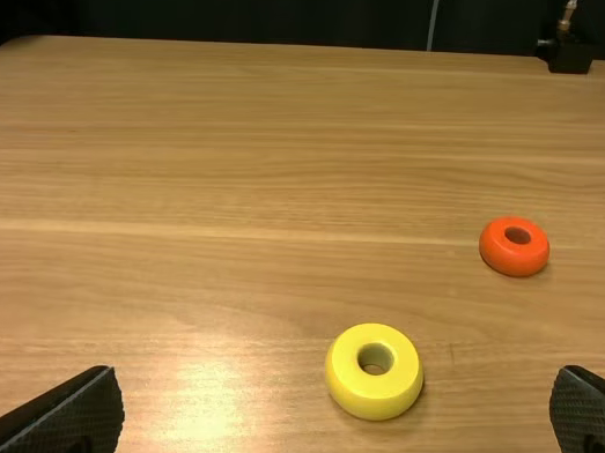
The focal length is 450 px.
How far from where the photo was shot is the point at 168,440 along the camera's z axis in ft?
0.69

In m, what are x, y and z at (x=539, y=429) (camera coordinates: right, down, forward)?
(0.114, 0.098, 0.208)

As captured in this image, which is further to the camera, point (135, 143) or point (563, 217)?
point (135, 143)

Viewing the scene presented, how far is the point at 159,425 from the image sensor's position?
21.4 cm

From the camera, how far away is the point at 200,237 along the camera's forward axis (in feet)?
1.03

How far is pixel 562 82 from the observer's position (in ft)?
1.65

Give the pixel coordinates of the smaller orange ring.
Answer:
(516, 262)

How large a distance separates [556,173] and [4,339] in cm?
40.7

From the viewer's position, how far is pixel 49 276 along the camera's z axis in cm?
28.8

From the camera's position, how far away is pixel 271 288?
0.913ft

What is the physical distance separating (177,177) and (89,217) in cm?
7.2

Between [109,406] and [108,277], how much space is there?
0.23m

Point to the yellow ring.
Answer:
(373, 400)

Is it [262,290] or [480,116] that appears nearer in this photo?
[262,290]

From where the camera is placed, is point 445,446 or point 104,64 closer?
point 445,446

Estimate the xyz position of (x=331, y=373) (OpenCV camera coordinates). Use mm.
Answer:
(14, 70, 214)

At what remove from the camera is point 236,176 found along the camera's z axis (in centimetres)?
36.7

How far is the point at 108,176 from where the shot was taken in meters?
0.37
